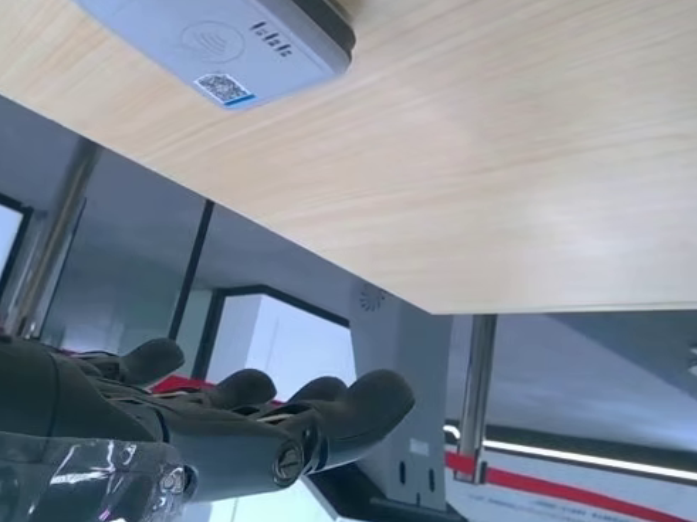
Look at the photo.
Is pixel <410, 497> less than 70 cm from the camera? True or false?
False

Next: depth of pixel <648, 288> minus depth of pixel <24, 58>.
About 19.3 cm

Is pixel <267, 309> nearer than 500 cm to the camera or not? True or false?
True

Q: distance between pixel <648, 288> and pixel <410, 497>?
About 97.2 cm

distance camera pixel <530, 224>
About 46.5 cm

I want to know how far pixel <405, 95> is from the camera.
About 33.8 cm

